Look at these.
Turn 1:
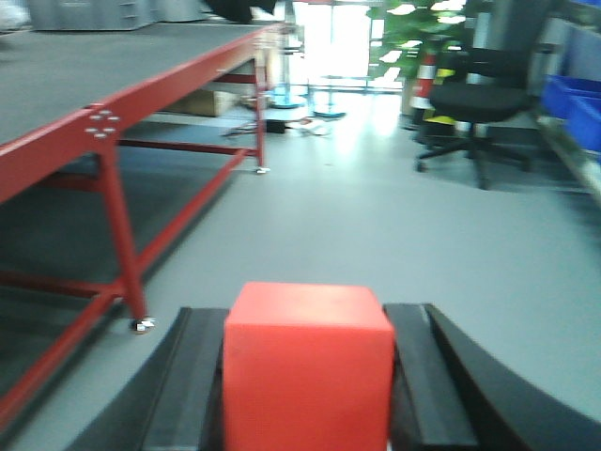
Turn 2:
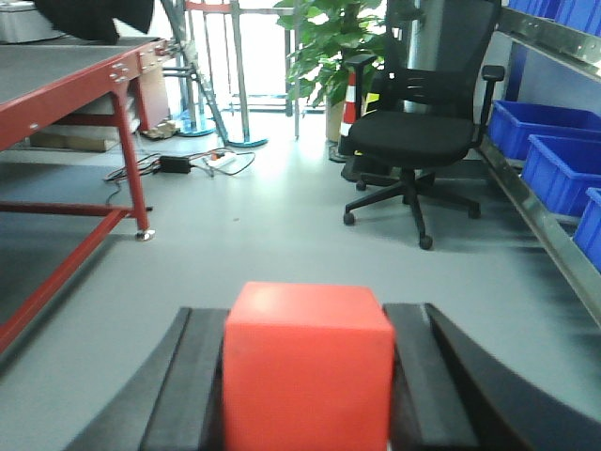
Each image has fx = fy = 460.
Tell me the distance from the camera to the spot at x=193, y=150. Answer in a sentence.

The spot at x=193, y=150 sits about 9.6 feet away.

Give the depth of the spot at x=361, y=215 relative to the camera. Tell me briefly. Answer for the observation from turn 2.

Approximately 7.1 feet.

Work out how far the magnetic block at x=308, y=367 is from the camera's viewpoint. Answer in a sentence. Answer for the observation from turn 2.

That's 0.3 feet.

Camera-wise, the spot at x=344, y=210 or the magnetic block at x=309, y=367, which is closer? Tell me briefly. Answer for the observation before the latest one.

The magnetic block at x=309, y=367, I think.

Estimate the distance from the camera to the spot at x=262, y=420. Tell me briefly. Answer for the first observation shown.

Approximately 0.3 feet.

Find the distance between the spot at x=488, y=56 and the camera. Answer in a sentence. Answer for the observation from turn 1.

It's roughly 8.5 feet from the lens.

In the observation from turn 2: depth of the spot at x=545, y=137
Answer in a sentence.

It's about 5.5 feet away.

